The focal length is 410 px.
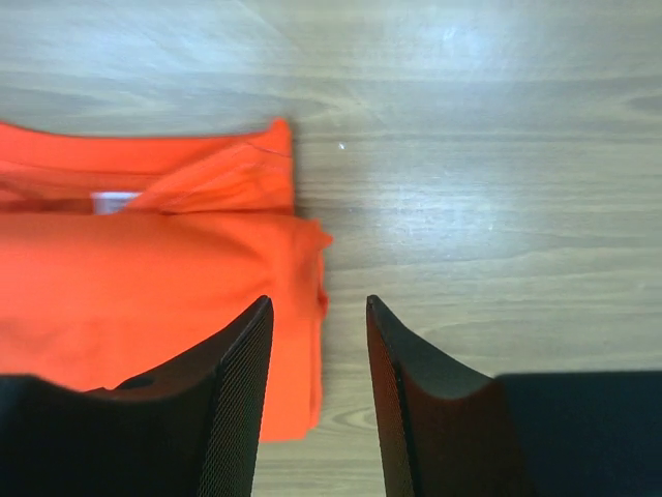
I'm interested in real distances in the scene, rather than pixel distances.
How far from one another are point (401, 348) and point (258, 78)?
6.19 inches

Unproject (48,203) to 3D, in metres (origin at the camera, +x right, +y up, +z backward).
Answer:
(-0.156, 0.026, -0.219)

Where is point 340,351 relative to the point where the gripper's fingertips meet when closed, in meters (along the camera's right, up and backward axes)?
(0.011, -0.046, -0.116)

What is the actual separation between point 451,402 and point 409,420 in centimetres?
2.6

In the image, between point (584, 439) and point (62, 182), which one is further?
point (62, 182)

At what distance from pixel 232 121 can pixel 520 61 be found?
5.71 inches

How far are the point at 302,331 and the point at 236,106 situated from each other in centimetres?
12.3

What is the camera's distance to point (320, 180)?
0.218 metres

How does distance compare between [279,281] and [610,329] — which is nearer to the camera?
[279,281]

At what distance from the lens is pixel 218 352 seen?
94mm

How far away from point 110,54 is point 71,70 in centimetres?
2.2

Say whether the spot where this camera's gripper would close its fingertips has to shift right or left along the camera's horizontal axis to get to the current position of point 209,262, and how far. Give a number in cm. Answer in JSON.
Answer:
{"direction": "left", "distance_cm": 5.6}

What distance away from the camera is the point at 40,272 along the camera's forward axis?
19.7cm

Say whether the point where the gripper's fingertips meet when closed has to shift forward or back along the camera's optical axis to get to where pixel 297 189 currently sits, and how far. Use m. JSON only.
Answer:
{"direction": "forward", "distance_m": 0.071}

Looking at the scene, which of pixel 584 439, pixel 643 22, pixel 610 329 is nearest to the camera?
pixel 584 439

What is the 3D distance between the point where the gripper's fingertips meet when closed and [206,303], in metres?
0.083

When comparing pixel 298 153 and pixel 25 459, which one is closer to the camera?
pixel 25 459

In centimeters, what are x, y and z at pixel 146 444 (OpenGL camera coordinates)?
(-2.5, -2.6, -5.3)

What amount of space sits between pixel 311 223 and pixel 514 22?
0.136m

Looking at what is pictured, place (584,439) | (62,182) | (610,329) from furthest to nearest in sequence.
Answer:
1. (610,329)
2. (62,182)
3. (584,439)

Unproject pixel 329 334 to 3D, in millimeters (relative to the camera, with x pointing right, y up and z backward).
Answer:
(-3, -54, -260)

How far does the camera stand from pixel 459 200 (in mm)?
223

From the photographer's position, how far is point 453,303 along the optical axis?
0.251m

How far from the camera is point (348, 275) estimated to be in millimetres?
242

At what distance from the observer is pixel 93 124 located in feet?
0.676

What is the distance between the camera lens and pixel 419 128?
0.681 feet

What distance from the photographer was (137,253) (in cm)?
19.9
